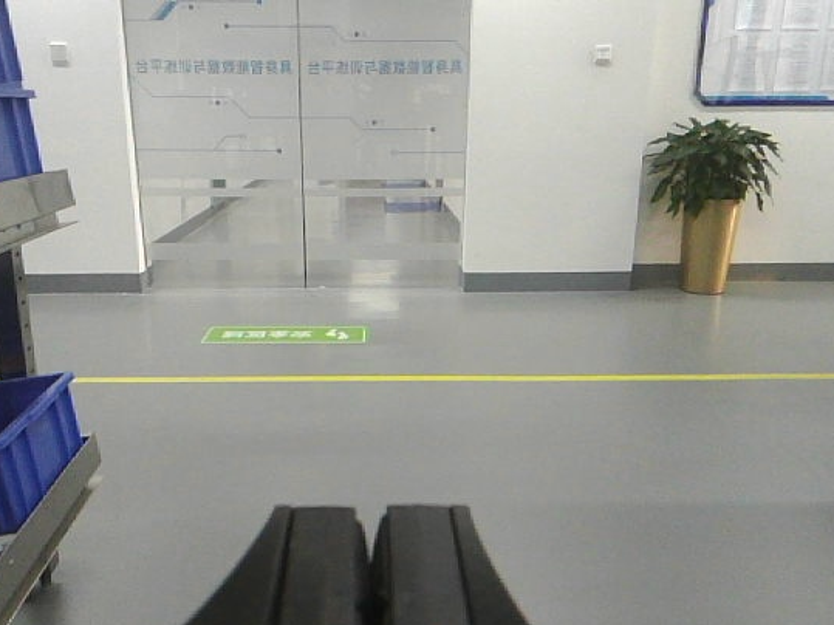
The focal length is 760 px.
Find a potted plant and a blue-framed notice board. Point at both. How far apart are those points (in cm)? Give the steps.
Potted plant: pixel (709, 163), depth ≈ 396.0 cm
Blue-framed notice board: pixel (771, 53), depth ≈ 416.2 cm
Offset in the image plane ≈ 76.8 cm
Depth offset = 416.2 - 396.0 = 20.2 cm
Straight-line distance = √(offset in the image plane² + depth offset²) = √(76.8² + 20.2²) = 79.4 cm
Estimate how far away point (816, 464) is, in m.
2.217
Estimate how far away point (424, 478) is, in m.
2.134
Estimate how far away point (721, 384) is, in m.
2.848
